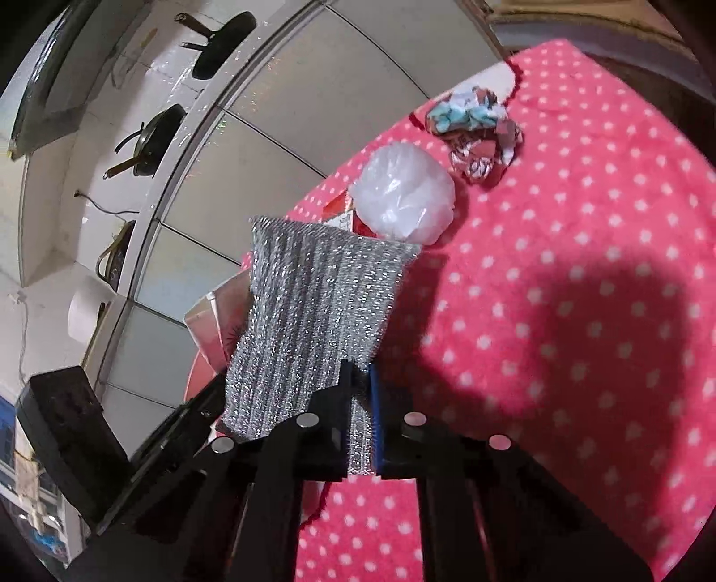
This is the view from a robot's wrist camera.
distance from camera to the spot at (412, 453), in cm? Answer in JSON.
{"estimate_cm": 6.8}
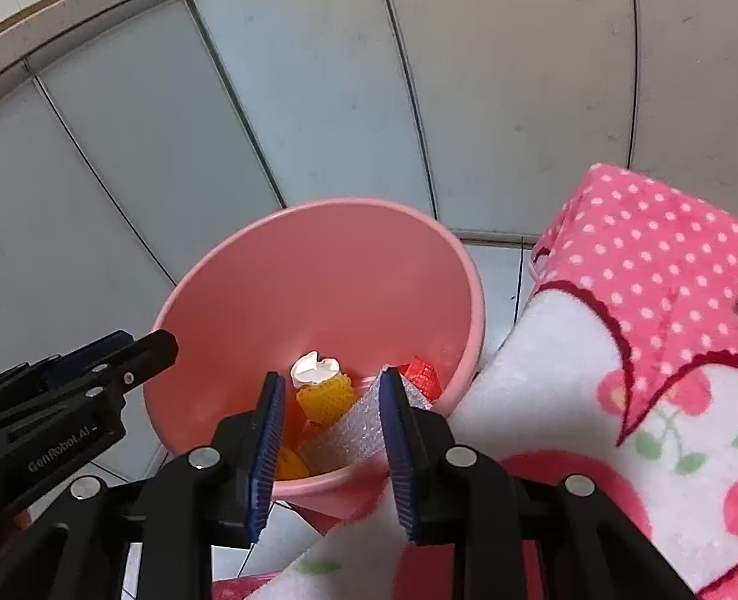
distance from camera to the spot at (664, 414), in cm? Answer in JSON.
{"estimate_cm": 15.1}
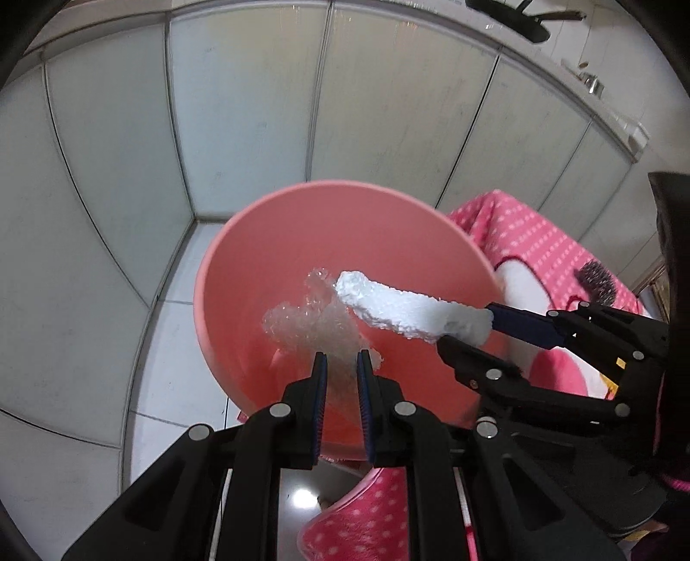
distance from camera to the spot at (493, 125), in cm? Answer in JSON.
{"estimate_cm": 51.2}
